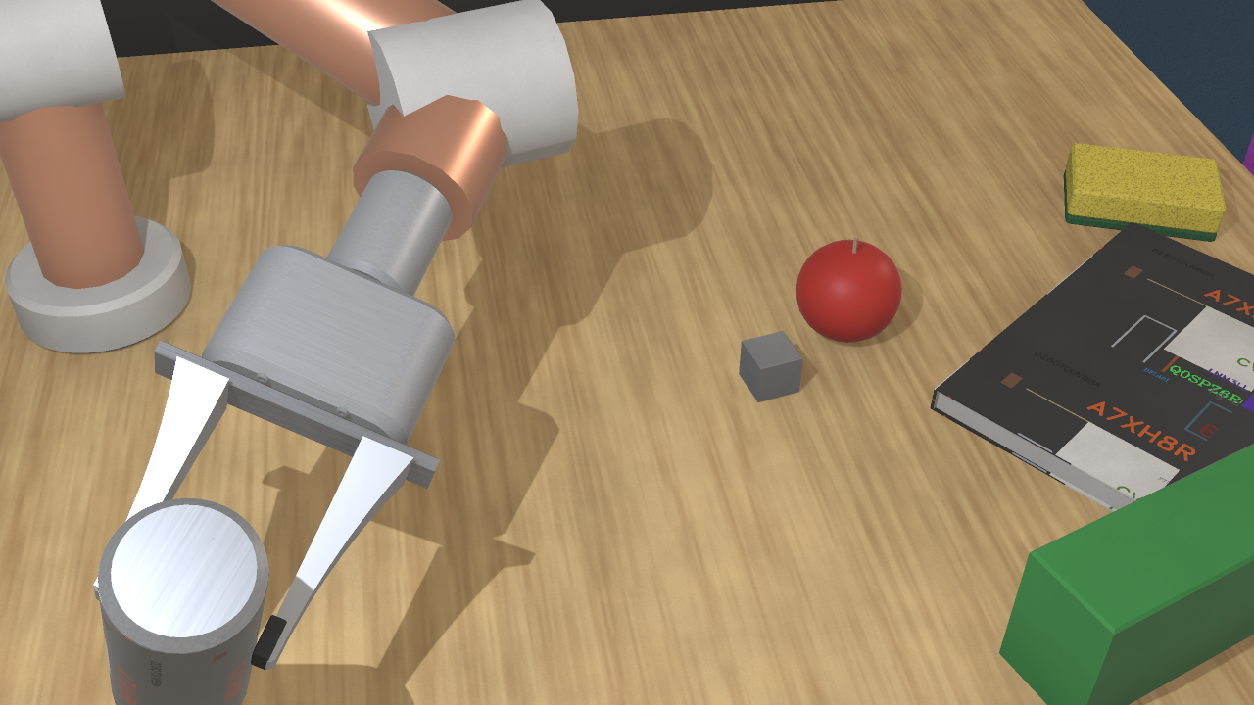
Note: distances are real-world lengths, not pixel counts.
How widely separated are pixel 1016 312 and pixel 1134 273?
0.256 ft

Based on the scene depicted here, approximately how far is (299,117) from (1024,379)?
1.831 ft

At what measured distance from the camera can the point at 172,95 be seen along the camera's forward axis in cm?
101.1

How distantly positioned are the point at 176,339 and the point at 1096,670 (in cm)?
53.9

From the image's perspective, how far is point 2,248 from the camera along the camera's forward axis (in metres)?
0.861

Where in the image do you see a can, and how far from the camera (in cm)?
(182, 604), 42.6 cm

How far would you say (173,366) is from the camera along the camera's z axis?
1.742 feet

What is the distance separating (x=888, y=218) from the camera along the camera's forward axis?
2.921ft

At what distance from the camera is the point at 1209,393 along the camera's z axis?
0.736 metres

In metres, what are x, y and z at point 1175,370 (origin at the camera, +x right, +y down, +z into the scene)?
(0.309, 0.010, 0.750)

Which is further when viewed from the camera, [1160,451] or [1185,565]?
[1160,451]

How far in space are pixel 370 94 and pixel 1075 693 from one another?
1.379 ft

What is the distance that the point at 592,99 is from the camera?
100.9cm

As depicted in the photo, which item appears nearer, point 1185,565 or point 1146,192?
point 1185,565

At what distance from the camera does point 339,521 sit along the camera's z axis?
1.690 ft

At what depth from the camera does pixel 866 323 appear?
29.98 inches

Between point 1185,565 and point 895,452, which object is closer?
point 1185,565

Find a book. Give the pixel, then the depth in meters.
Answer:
(1119, 371), 0.749 meters

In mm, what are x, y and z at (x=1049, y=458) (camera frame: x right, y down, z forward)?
(224, 56, 706)
